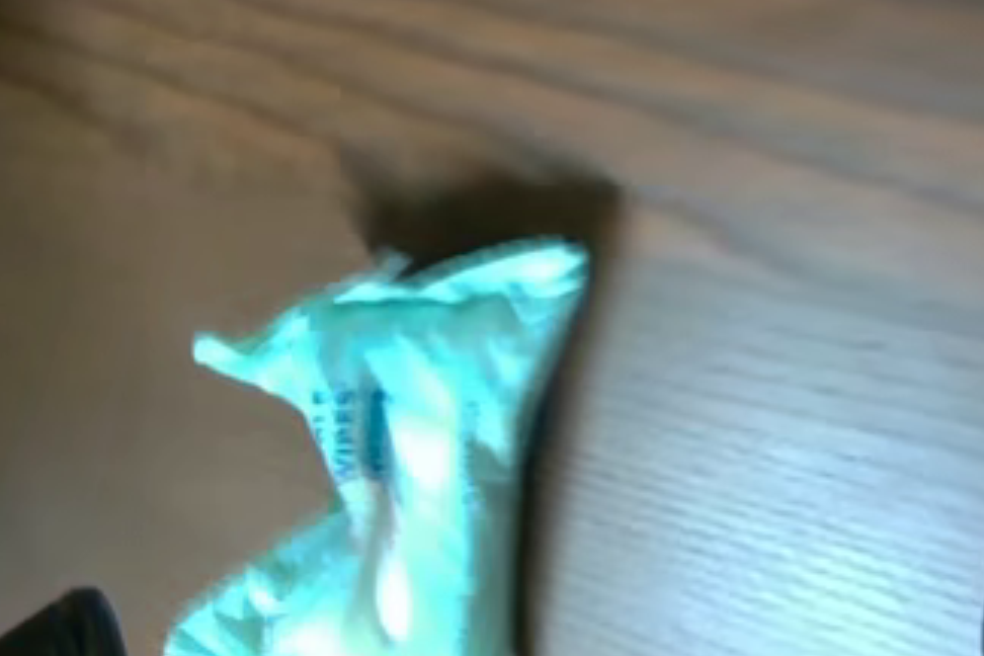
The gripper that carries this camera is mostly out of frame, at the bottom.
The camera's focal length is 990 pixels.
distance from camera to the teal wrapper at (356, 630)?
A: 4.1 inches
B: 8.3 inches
B
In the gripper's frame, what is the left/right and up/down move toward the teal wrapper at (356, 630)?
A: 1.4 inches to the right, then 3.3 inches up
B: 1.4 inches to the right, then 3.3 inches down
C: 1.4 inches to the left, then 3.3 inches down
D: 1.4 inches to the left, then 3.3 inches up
C
